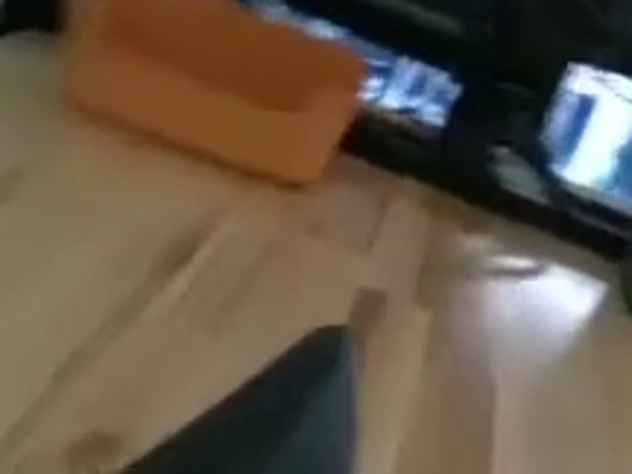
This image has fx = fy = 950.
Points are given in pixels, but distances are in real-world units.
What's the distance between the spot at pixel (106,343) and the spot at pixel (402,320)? approx 0.174 m
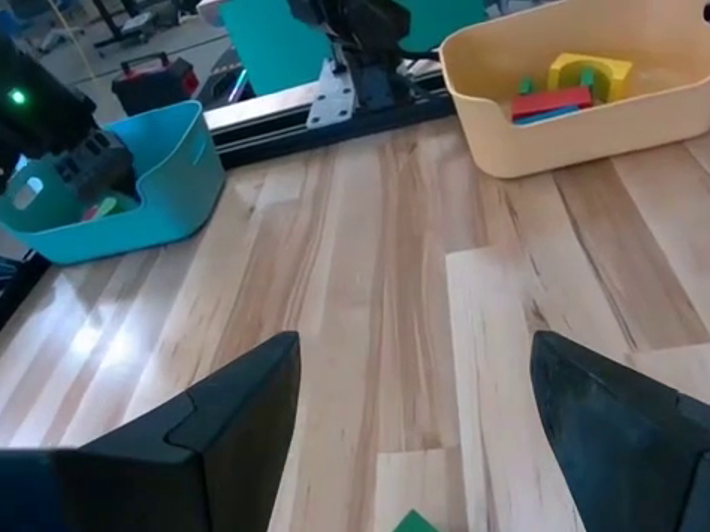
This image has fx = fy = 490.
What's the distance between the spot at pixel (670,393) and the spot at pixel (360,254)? approx 0.304 m
